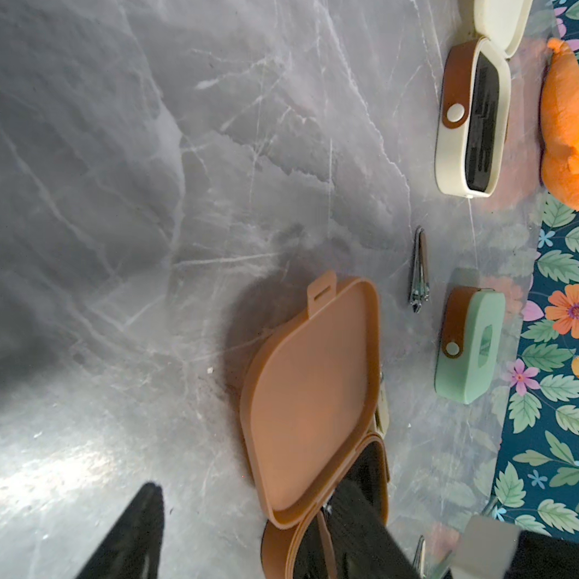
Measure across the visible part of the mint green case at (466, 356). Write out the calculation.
Physical size ≈ 10.2 cm
Opposite edges: (459, 401), (478, 290)
Size in pixels = √((478 - 459)² + (401 - 290)²) = 113 px
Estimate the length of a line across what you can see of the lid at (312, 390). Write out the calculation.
Physical size ≈ 11.6 cm
Opposite edges: (258, 495), (369, 282)
Size in pixels = √((369 - 258)² + (495 - 282)²) = 240 px
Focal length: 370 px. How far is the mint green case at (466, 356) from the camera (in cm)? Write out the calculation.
Depth = focal length · physical size / size in pixels = 370 · 10.2 / 113 = 33.4 cm
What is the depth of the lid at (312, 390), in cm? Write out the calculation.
Depth = focal length · physical size / size in pixels = 370 · 11.6 / 240 = 17.9 cm
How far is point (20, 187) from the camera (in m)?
0.10
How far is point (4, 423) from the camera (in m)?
0.11
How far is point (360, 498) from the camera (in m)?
0.09
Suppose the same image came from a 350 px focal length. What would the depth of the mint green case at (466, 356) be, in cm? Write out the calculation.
Depth = focal length · physical size / size in pixels = 350 · 10.2 / 113 = 31.6 cm
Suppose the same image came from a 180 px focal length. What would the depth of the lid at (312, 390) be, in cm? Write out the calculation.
Depth = focal length · physical size / size in pixels = 180 · 11.6 / 240 = 8.7 cm
